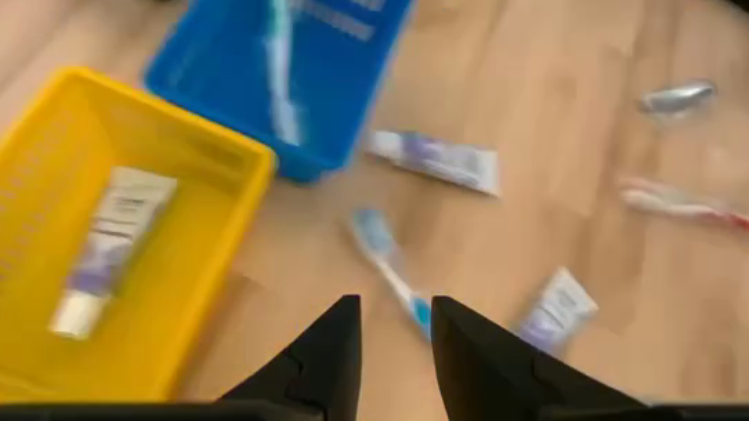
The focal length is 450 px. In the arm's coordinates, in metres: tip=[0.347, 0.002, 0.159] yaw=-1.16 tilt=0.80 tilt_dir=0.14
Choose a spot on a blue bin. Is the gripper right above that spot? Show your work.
Blue bin: at (207, 71)
Where the gripper would land: (300, 385)
Offset right in the picture ≈ -0.074 m
Offset up in the picture ≈ 0.194 m
Picture right, in the arm's axes = (cos(yaw), sin(yaw)) = (cos(-1.16), sin(-1.16)) = (0.399, -0.917)
Picture up, in the arm's axes = (-sin(yaw), cos(yaw)) = (0.917, 0.399)
Move = offset right · picture right + offset up · picture up = -0.074 · (0.399, -0.917) + 0.194 · (0.917, 0.399) = (0.148, 0.145) m
New position = tip + move = (0.347, 0.002) + (0.148, 0.145) = (0.495, 0.147) m
Distance to move = √(0.148² + 0.145²) = 0.207 m
Lined up (within 0.02 m)? 0.207 ≥ 0.02, so no
